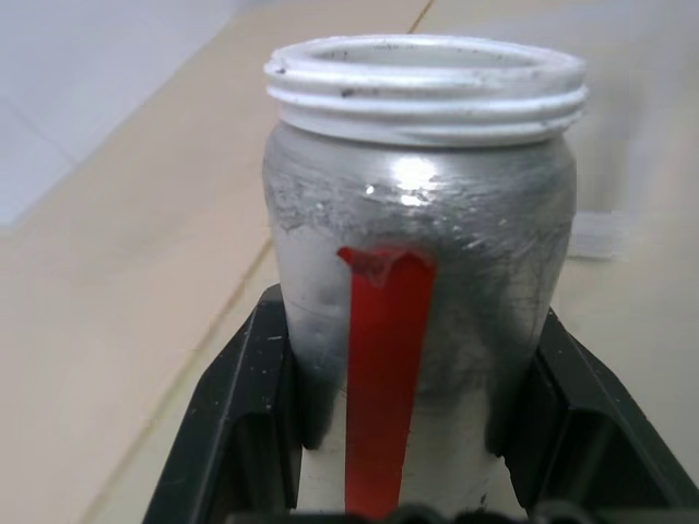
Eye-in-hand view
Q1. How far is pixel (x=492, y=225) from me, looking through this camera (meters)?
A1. I'd say 0.053 meters.

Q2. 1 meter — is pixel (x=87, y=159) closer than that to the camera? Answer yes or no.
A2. yes

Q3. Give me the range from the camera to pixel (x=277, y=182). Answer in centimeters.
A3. It's 6.0 centimeters away.

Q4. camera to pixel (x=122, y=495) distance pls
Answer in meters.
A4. The depth is 0.167 meters.

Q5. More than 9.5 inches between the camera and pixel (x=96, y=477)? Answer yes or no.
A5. no

